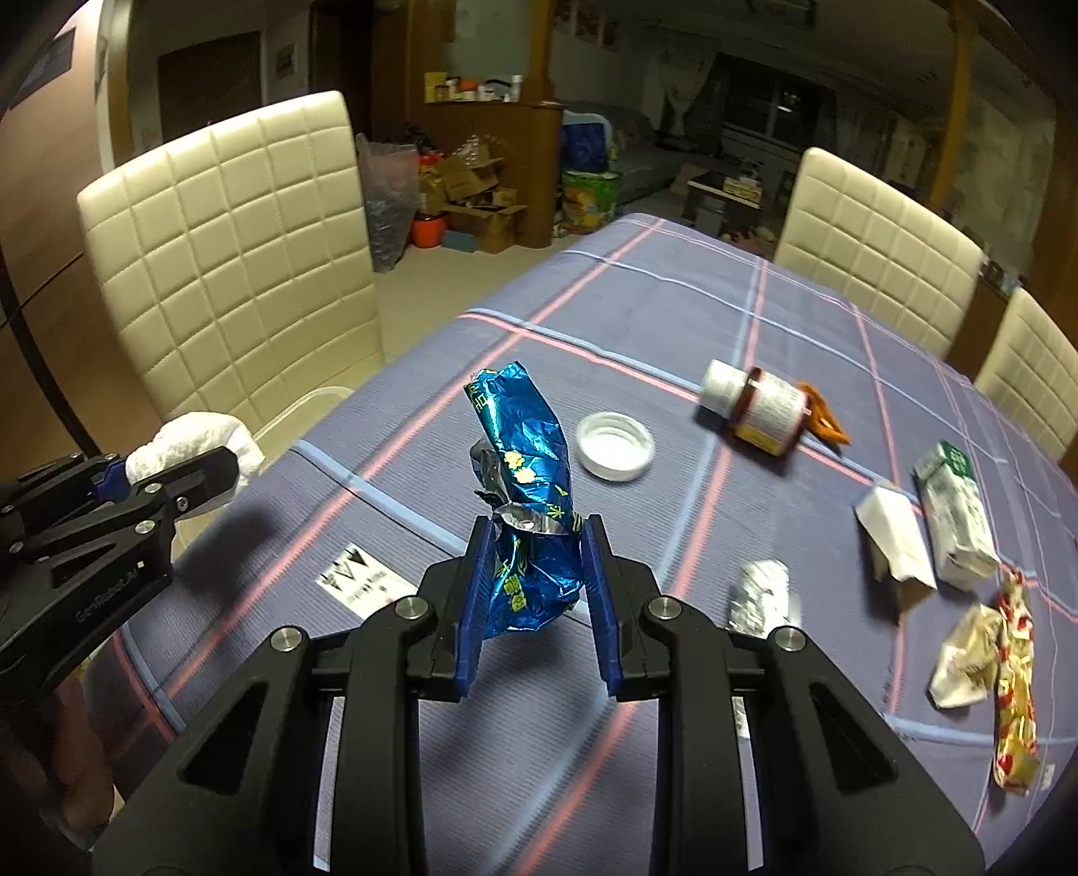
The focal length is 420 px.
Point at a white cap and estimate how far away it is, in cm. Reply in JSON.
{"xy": [615, 448], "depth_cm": 22.1}
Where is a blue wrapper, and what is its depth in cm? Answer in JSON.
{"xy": [522, 460], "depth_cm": 12.4}
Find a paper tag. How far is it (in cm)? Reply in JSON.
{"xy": [357, 579], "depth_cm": 16.5}
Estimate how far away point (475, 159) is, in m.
1.865
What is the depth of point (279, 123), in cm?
33.9
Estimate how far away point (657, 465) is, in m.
0.224
